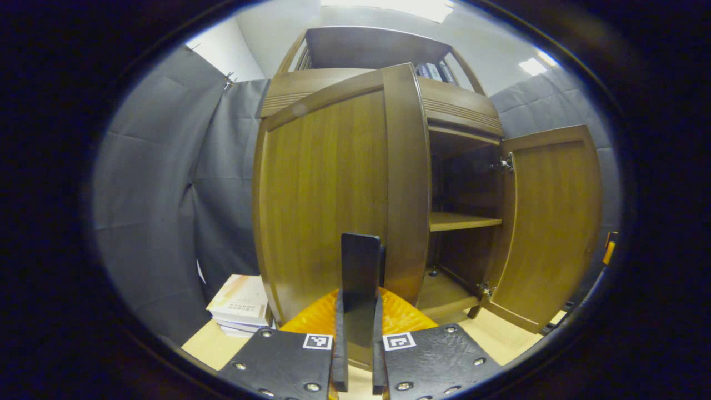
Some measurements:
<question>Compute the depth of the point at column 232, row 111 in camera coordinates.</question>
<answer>~69.9 centimetres.</answer>
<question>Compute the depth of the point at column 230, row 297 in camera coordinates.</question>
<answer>~34.5 centimetres.</answer>
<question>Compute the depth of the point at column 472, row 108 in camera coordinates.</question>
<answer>~30.6 centimetres.</answer>
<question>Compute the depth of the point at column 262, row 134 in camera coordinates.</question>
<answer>~25.6 centimetres.</answer>
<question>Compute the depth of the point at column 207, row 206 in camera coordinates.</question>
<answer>~64.7 centimetres.</answer>
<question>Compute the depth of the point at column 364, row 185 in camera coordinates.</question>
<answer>~16.8 centimetres.</answer>
